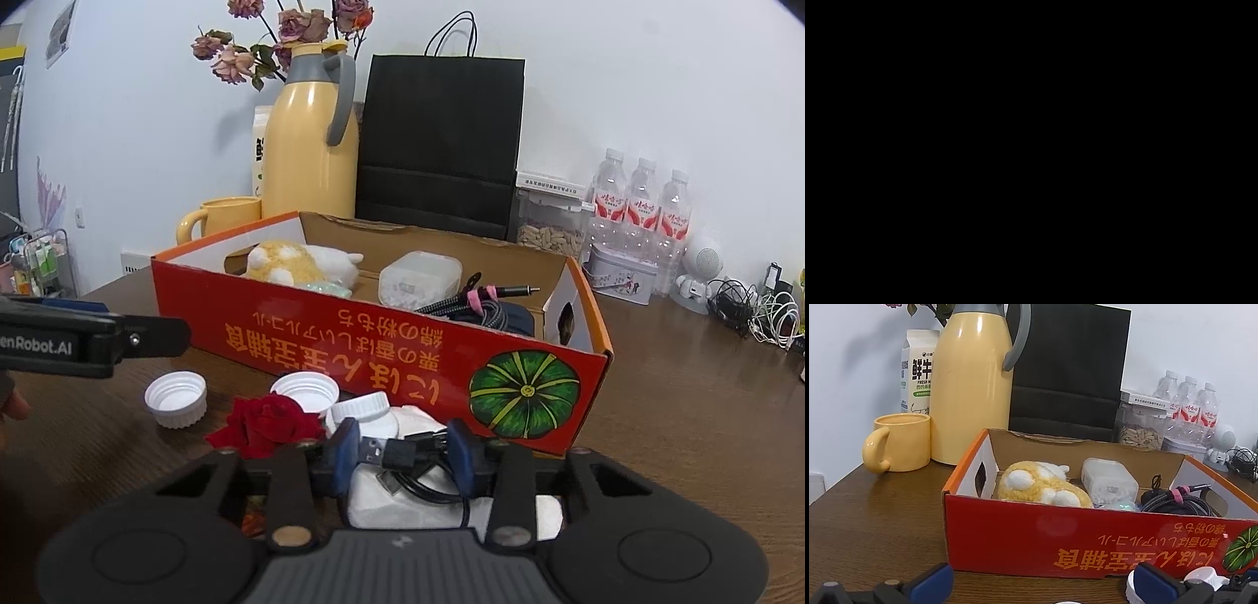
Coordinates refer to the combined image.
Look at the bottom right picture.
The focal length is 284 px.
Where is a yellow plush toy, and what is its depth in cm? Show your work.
Location: (1041, 486)
Endpoints: (999, 479), (1077, 487)
Apparent span = sqrt((1077 - 999)^2 + (487 - 479)^2) = 78 px
Real span ≈ 7.8 cm
Distance = focal length * real span / apparent span = 284 * 7.8 / 78 = 28.4 cm
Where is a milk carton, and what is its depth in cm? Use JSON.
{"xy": [918, 370], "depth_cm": 44.5}
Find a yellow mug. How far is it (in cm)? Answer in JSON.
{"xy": [901, 442], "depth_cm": 37.7}
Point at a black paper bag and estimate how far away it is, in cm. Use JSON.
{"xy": [1068, 362], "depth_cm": 52.5}
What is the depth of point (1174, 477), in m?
0.442
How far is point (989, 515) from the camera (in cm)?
19.7
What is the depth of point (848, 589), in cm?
17.7
